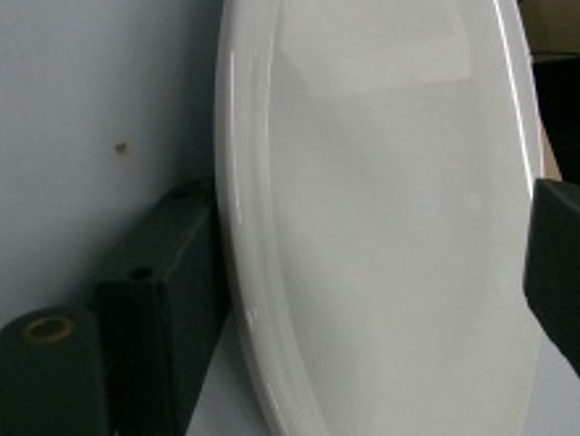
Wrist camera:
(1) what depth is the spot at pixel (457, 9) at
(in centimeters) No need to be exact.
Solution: 19 cm
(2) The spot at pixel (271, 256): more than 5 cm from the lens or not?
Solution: yep
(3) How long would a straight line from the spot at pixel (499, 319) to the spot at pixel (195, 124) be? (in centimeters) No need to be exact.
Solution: 16 cm
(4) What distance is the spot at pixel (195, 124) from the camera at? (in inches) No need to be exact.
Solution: 4 in
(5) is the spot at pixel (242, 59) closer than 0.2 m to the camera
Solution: yep
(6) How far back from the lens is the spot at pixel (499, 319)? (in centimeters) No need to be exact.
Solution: 21 cm
